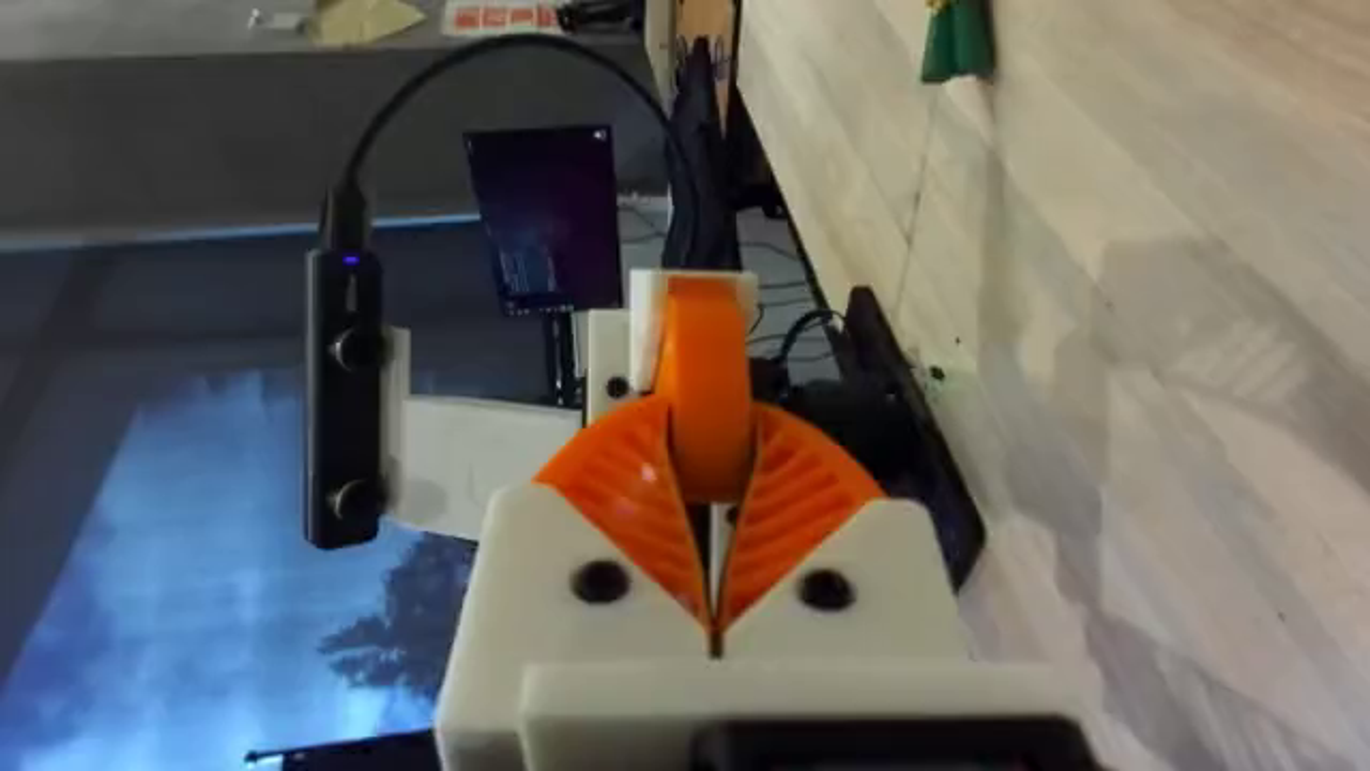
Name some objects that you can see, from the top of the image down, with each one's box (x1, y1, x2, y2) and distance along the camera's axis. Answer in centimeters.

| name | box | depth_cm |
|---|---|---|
| green object | [923, 0, 995, 84] | 34.5 |
| black computer monitor | [465, 126, 623, 315] | 196.1 |

